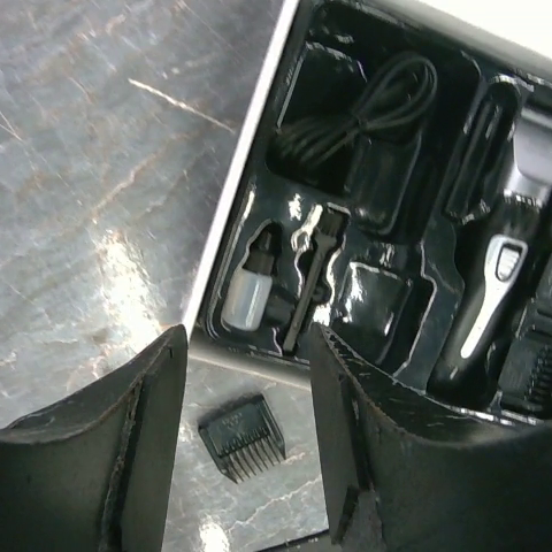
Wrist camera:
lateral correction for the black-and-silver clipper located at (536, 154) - Right
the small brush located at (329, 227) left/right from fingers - Right 44 millimeters
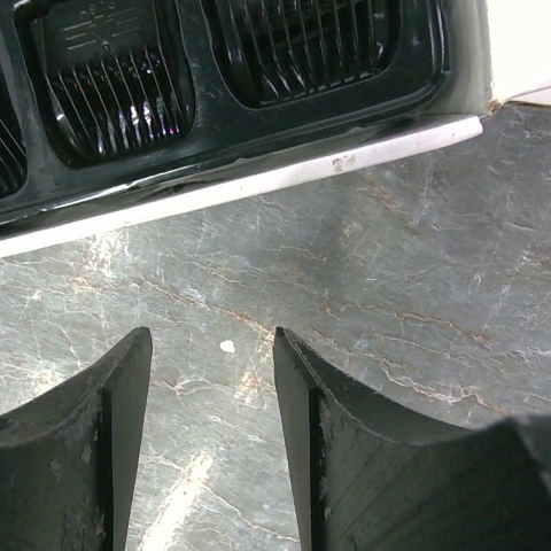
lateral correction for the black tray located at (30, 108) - Left
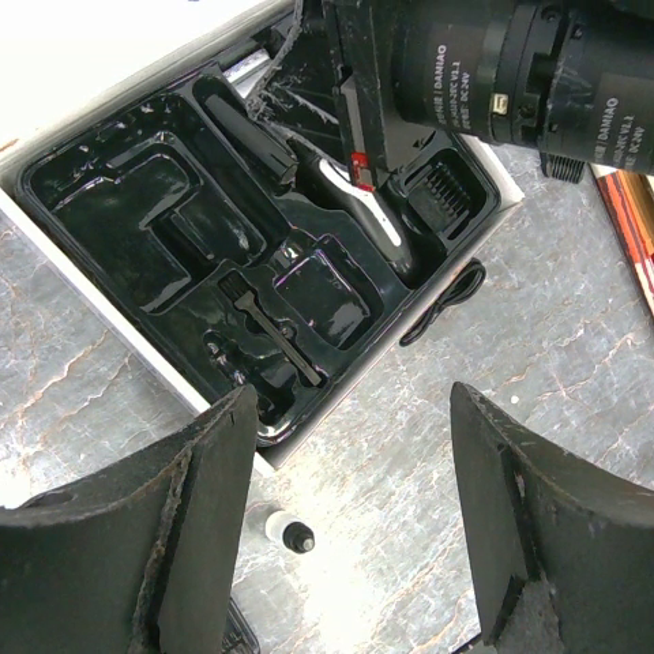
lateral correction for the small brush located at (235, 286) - Left
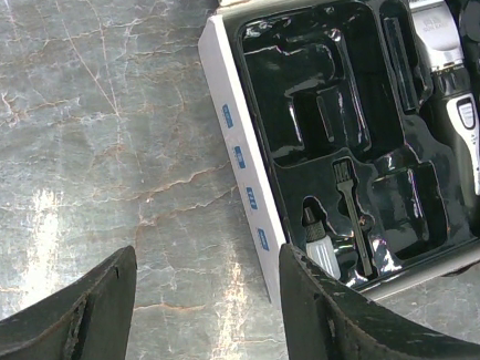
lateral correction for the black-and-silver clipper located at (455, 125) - Right
